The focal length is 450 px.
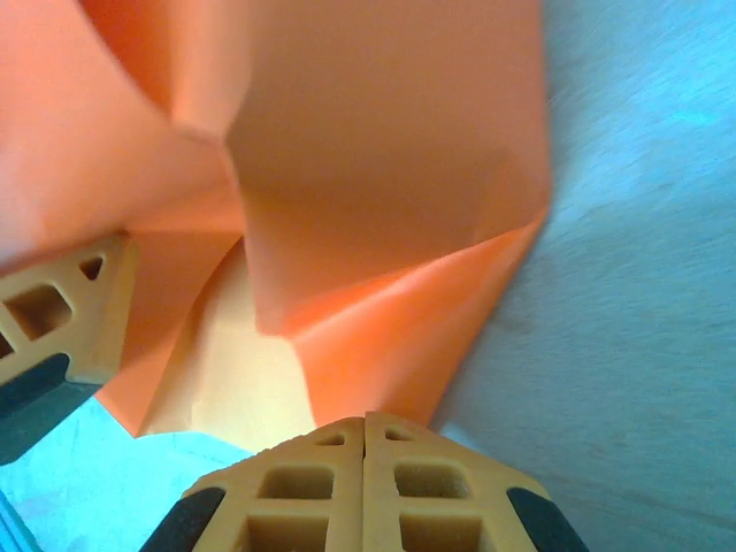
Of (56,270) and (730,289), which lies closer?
(730,289)

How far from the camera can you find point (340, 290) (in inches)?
4.28

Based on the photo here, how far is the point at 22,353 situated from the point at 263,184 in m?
0.061

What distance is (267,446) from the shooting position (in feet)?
0.488

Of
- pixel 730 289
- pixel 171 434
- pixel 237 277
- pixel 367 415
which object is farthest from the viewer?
pixel 171 434

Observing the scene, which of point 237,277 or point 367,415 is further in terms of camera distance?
point 237,277

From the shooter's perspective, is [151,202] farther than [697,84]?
Yes

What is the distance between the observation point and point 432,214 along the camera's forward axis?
93mm

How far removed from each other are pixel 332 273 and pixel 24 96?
0.225 feet

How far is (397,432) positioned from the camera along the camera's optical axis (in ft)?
0.274

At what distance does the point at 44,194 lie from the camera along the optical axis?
95 millimetres

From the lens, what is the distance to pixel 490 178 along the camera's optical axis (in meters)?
0.087

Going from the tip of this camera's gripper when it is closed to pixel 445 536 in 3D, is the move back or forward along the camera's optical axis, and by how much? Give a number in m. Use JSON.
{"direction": "back", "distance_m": 0.033}

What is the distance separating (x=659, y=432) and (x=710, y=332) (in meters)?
0.019

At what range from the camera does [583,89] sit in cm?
8.4

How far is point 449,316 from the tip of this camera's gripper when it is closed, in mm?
30

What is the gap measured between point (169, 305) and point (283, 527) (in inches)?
3.83

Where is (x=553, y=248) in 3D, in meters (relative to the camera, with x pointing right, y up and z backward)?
(0.036, 0.005, -0.087)

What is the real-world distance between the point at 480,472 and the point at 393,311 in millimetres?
44

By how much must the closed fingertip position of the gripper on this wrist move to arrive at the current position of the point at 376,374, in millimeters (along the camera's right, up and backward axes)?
(2, 9, -16)

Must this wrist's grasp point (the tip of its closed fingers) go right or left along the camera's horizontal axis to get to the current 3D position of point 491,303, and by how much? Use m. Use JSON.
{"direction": "right", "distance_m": 0.026}

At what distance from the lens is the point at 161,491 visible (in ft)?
0.684

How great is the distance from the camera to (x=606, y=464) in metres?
0.080

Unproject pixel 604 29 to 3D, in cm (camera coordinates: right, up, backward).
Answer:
(4.3, 4.4, -8.2)

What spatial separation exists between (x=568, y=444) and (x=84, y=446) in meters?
0.310

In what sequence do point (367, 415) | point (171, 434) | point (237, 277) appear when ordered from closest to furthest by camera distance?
point (367, 415) < point (237, 277) < point (171, 434)

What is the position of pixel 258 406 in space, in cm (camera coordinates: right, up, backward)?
(-3.5, -4.4, -15.0)
